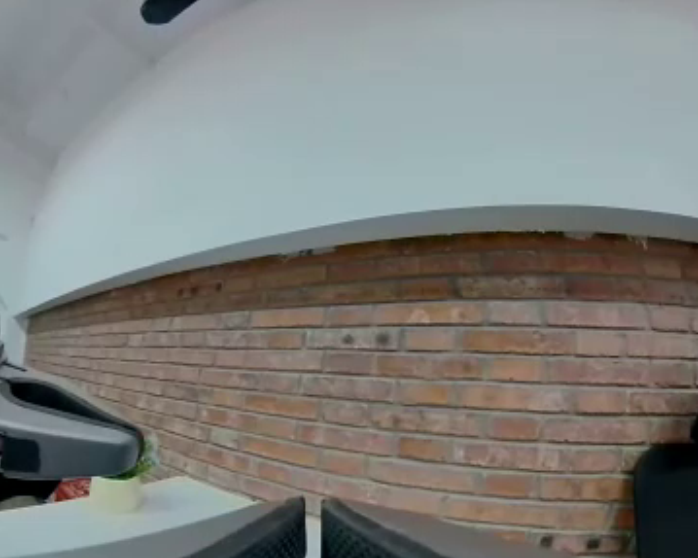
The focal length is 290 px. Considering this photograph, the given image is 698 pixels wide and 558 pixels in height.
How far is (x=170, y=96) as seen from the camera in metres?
1.35

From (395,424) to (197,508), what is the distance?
1.880ft

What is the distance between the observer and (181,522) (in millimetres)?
463

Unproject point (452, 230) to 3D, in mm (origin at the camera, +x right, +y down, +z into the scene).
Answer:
(241, -118, 697)

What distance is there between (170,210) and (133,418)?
875 mm

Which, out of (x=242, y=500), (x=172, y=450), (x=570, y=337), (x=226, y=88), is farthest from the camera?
(x=226, y=88)

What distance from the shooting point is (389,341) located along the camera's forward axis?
2.302ft

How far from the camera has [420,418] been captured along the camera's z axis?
24.02 inches

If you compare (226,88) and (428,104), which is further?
(226,88)

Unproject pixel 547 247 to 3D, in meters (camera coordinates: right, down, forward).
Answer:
(0.469, -0.090, 0.657)

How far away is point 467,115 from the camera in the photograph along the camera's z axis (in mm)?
663

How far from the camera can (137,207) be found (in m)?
1.11

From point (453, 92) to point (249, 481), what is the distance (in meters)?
1.18

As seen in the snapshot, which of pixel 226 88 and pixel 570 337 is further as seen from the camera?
pixel 226 88

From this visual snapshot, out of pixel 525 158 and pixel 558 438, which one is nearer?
pixel 558 438

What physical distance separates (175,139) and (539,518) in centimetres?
175.0

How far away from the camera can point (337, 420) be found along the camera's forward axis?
669mm

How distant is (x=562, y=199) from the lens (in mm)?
546

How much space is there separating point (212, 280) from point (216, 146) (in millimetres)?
485

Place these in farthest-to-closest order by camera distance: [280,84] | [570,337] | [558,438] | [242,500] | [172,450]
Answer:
[280,84] > [172,450] > [242,500] > [570,337] > [558,438]

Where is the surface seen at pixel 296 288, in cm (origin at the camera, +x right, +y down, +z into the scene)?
(-15.2, 2.6, 84.8)

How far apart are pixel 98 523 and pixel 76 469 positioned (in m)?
0.66

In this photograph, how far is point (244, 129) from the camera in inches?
37.36
